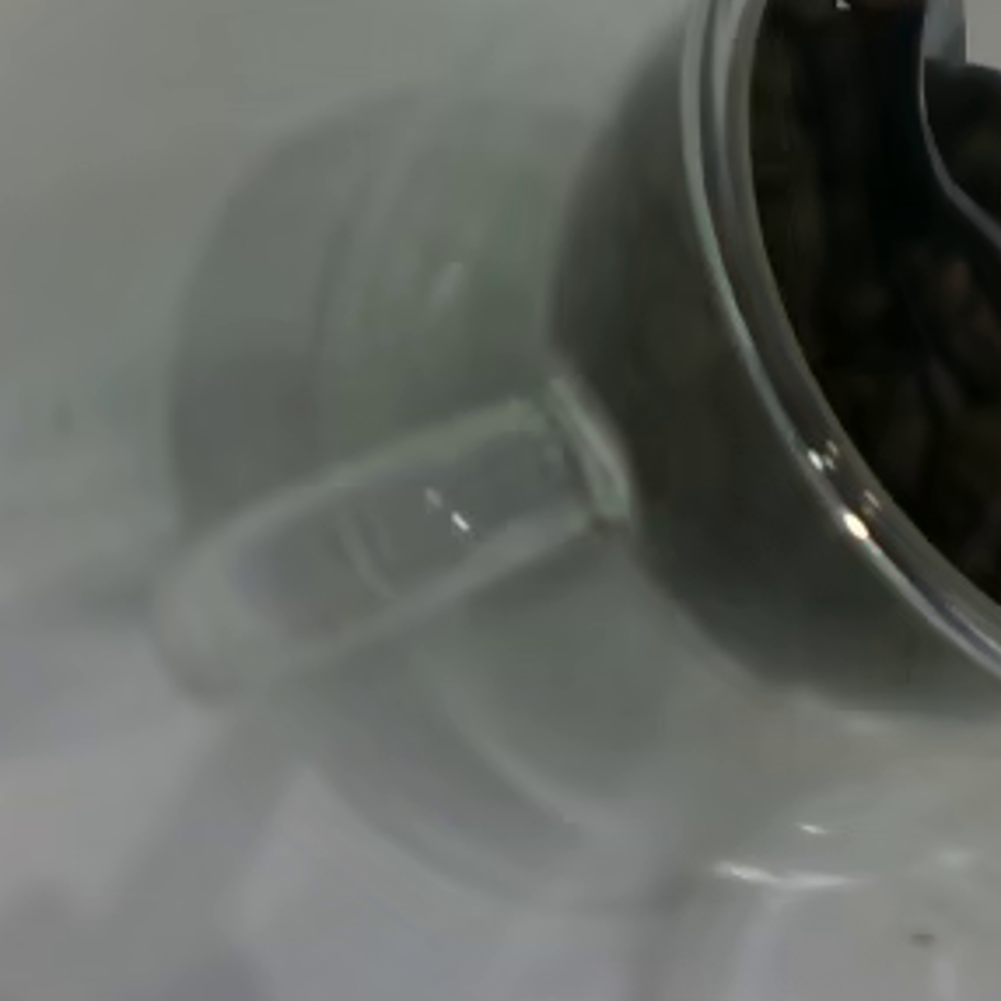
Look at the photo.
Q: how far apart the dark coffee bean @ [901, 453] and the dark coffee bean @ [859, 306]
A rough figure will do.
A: 14 mm
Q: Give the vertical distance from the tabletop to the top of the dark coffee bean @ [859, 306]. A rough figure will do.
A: 70 mm
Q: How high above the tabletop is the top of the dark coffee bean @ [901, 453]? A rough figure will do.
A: 71 mm
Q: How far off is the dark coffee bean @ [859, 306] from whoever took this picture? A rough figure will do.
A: 186 mm
